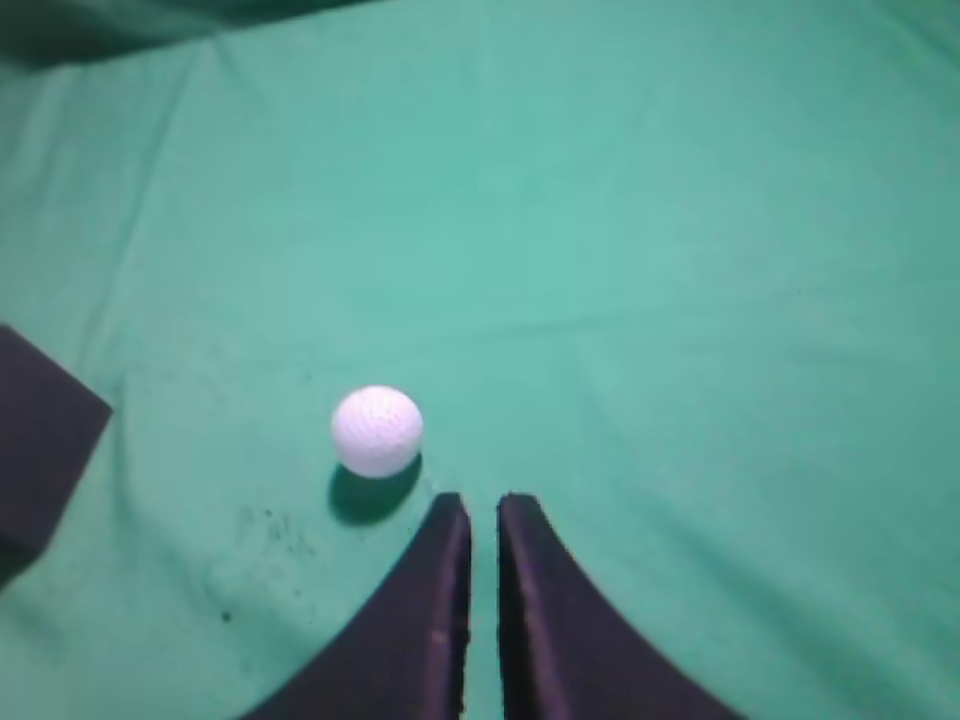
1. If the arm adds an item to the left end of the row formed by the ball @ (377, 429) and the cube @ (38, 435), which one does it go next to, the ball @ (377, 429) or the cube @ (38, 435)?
The cube.
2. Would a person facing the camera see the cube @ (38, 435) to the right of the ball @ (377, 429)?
Yes.
